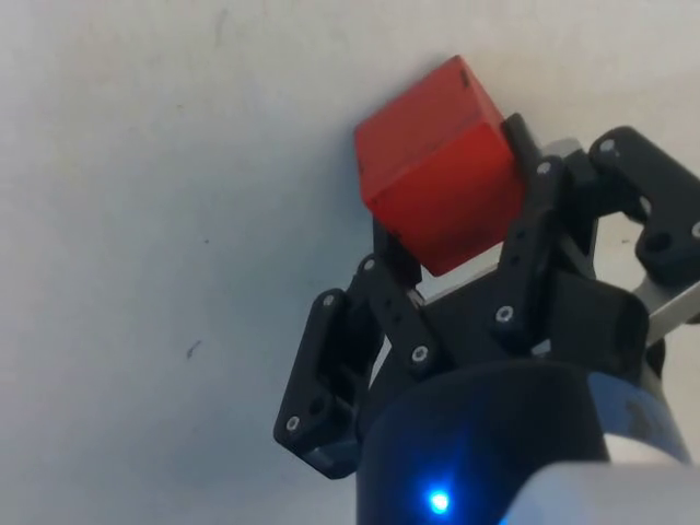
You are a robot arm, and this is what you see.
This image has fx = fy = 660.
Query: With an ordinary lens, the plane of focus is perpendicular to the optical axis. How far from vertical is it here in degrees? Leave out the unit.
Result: 51
